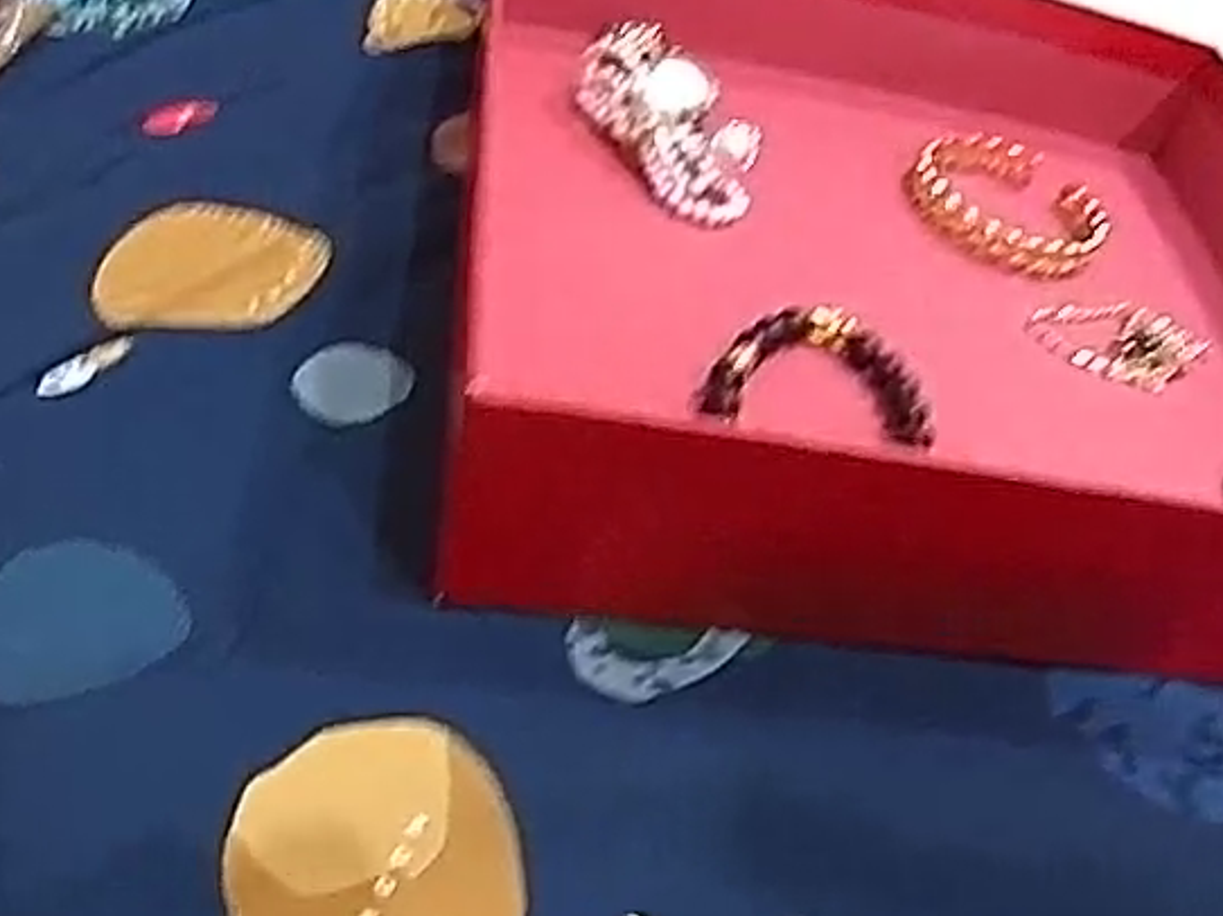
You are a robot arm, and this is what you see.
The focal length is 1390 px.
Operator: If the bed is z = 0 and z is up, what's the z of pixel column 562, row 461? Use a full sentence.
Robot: Relative to the bed, the height of pixel column 562, row 461 is 3.9 cm.
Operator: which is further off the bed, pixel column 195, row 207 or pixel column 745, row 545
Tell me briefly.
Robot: The one that's higher is pixel column 745, row 545.
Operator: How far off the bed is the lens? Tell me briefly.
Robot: The lens's height over the bed is 18.8 cm.
